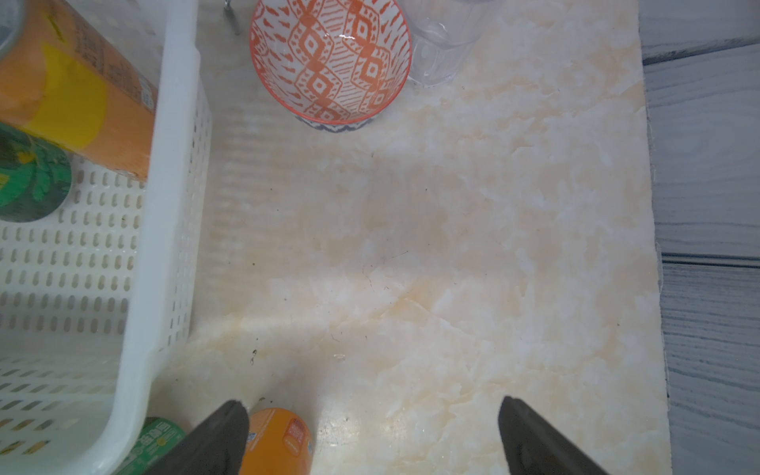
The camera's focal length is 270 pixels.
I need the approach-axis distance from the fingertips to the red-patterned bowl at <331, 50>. About 21.8 centimetres along the axis.
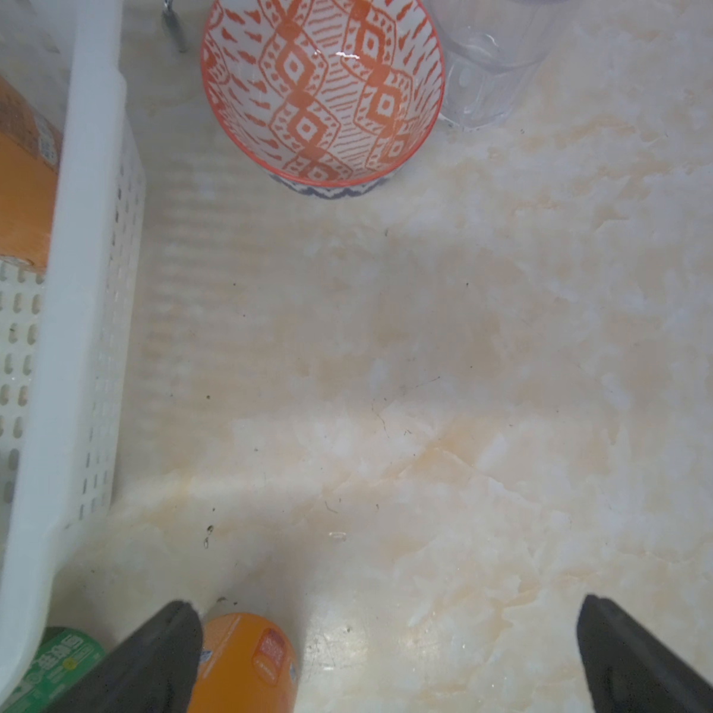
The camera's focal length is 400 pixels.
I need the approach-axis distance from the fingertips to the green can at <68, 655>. About 5.0 centimetres along the axis.
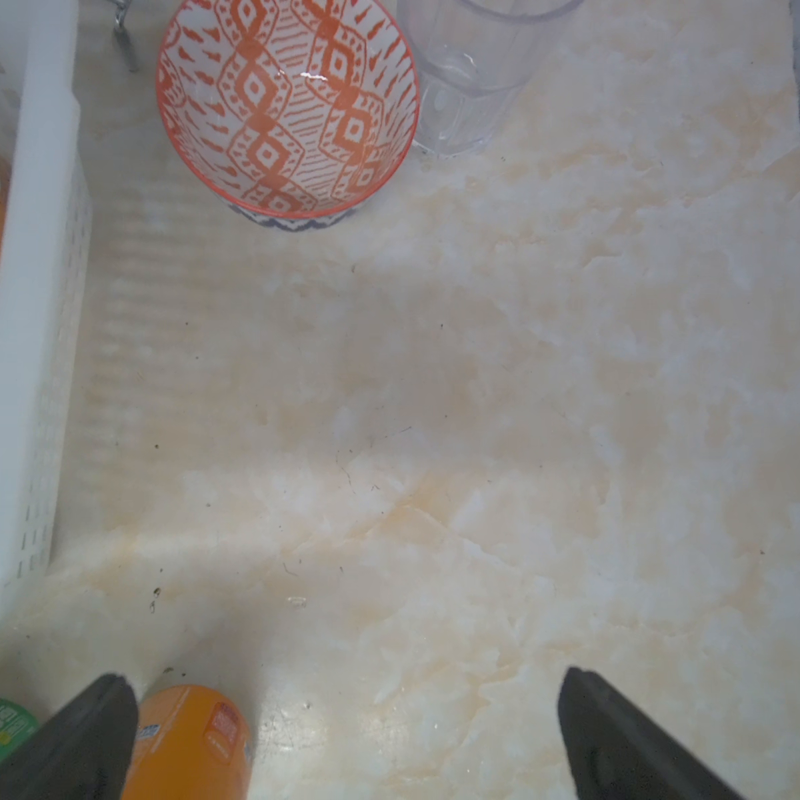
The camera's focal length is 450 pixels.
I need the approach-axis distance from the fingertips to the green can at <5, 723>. About 5.6 centimetres along the axis.
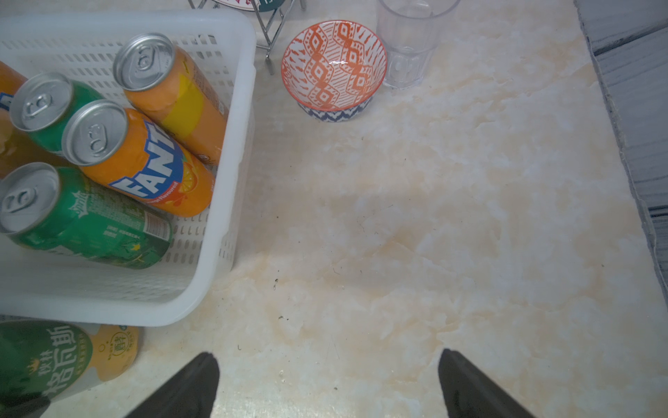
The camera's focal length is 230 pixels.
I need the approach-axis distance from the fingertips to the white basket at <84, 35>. About 24.1 centimetres along the axis.
